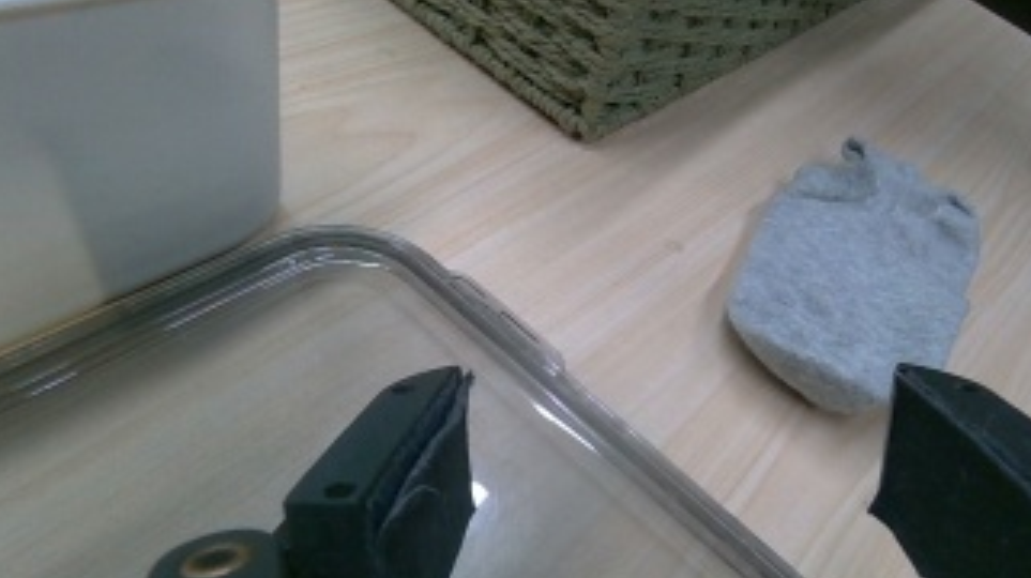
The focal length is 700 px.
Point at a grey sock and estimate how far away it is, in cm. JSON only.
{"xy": [849, 303], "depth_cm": 23.1}
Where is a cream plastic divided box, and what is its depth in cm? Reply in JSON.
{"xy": [107, 81], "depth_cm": 12.2}
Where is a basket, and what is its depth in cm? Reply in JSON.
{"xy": [599, 49], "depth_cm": 22.6}
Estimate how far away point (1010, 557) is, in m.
0.074
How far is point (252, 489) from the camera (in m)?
0.146
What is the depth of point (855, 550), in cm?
18.2
